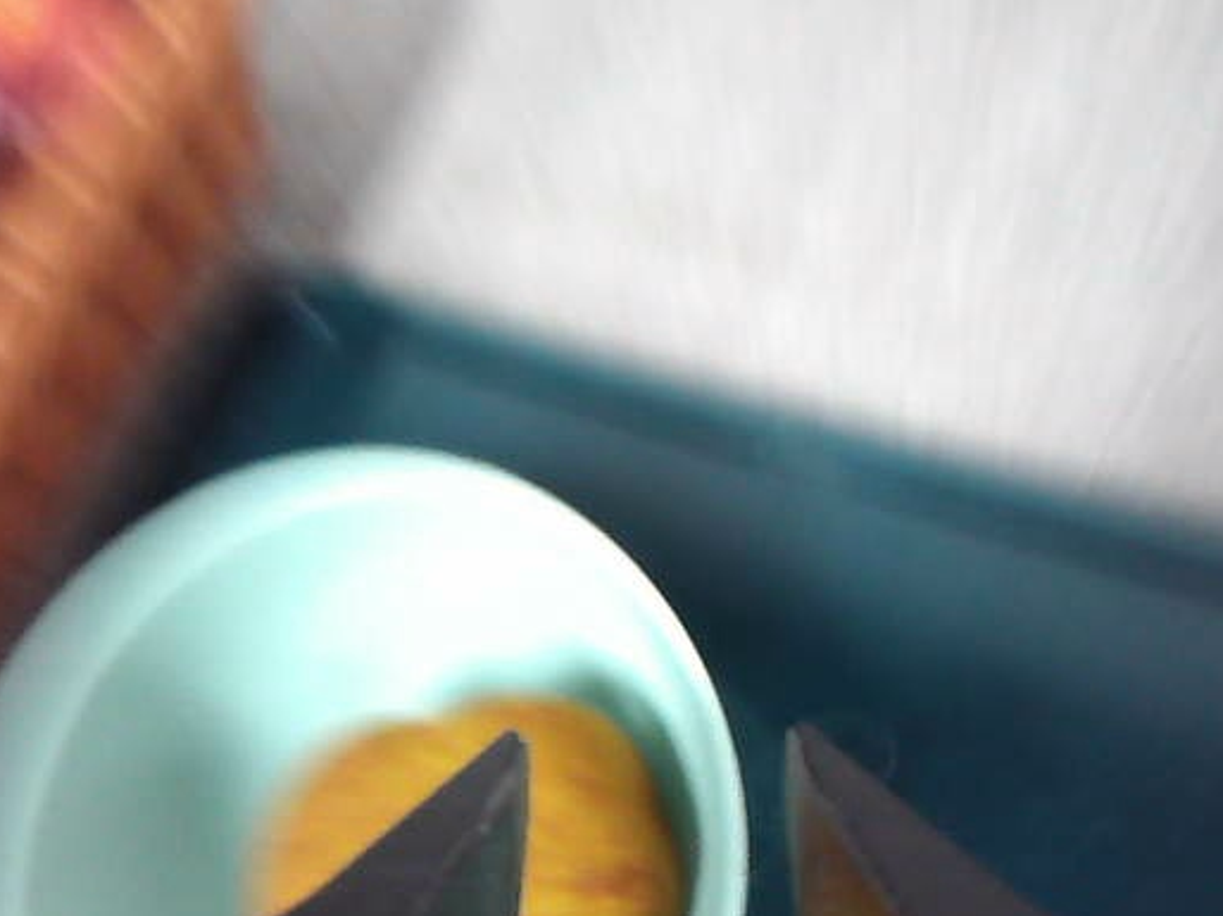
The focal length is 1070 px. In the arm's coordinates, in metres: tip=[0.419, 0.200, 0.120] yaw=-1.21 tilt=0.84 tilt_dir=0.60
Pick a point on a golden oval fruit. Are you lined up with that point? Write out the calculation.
Golden oval fruit: pixel (598, 893)
Spot straight below the gripper: (714, 813)
Gap right in the picture ≈ -0.021 m
Gap up in the picture ≈ -0.009 m
Picture right, in the arm's axes = (cos(yaw), sin(yaw)) = (cos(-1.21), sin(-1.21)) = (0.353, -0.936)
Picture up, in the arm's axes = (-sin(yaw), cos(yaw)) = (0.936, 0.353)
Move = gap right * picture right + gap up * picture up = -0.021 * (0.353, -0.936) + (-0.009) * (0.936, 0.353) = (-0.016, 0.016) m
New position = tip + move = (0.419, 0.200) + (-0.016, 0.016) = (0.403, 0.216) m
Length of the move = sqrt((-0.016)^2 + 0.016^2) = 0.023 m
Lined up (within 0.02 m)? 0.023 >= 0.02, so no
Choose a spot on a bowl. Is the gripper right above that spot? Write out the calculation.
Bowl: pixel (231, 631)
Spot straight below the gripper: (714, 813)
Gap right in the picture ≈ -0.086 m
Gap up in the picture ≈ 0.035 m
Picture right, in the arm's axes = (cos(yaw), sin(yaw)) = (cos(-1.21), sin(-1.21)) = (0.353, -0.936)
Picture up, in the arm's axes = (-sin(yaw), cos(yaw)) = (0.936, 0.353)
Move = gap right * picture right + gap up * picture up = -0.086 * (0.353, -0.936) + 0.035 * (0.936, 0.353) = (0.002, 0.093) m
New position = tip + move = (0.419, 0.200) + (0.002, 0.093) = (0.421, 0.293) m
Length of the move = sqrt(0.002^2 + 0.093^2) = 0.093 m
Lined up (within 0.02 m)? 0.093 >= 0.02, so no
